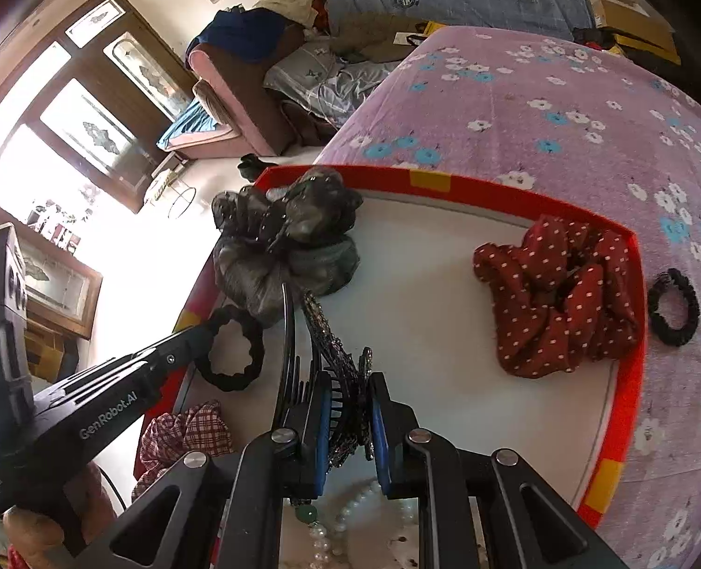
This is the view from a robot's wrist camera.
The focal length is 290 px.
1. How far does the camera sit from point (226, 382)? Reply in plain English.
Point (226, 382) has a depth from the camera of 16.3cm.
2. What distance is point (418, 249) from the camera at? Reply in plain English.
In camera coordinates, point (418, 249) has a depth of 16.5cm.
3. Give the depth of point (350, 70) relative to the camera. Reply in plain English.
In this image, the depth of point (350, 70) is roughly 110.2cm.
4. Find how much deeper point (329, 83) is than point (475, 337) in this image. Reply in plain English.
Compared with point (475, 337), point (329, 83) is farther from the lens by 97.1cm.
